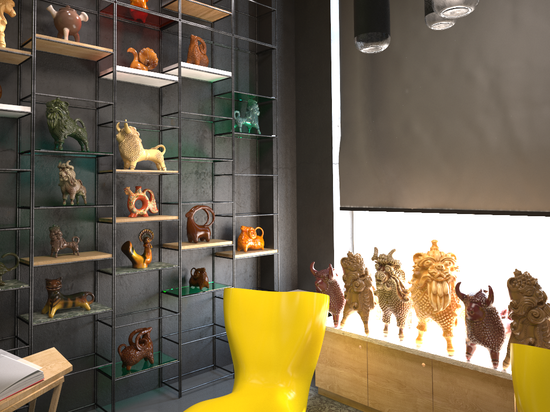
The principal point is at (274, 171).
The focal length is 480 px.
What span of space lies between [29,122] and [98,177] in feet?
1.84

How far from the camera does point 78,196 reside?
10.1 feet

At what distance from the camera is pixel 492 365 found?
8.32ft

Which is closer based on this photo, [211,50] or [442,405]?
[442,405]

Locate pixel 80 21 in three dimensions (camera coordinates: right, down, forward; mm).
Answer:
(-1250, -969, 3058)

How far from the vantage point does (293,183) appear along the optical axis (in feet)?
14.4

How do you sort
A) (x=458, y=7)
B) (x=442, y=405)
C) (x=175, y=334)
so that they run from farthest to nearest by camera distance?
(x=458, y=7), (x=175, y=334), (x=442, y=405)

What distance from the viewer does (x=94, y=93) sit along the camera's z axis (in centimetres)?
331

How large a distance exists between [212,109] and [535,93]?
238 centimetres

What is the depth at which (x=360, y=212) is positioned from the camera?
168 inches

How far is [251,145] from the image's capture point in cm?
429

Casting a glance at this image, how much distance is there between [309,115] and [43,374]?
290 cm

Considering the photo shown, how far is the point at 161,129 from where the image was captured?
3.66 metres

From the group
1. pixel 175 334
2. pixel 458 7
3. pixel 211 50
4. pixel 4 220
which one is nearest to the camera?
pixel 4 220

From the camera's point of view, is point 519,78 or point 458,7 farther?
point 458,7

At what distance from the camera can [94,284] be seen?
10.7ft

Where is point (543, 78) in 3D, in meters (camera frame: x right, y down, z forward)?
(1.66, -0.58, 2.93)

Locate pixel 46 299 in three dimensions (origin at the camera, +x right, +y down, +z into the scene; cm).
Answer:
(-146, 82, 304)

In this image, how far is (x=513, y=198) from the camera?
120 inches

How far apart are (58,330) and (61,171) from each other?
106 cm

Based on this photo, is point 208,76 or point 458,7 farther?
point 458,7

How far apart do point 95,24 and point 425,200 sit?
2673 millimetres

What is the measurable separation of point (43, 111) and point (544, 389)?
120 inches
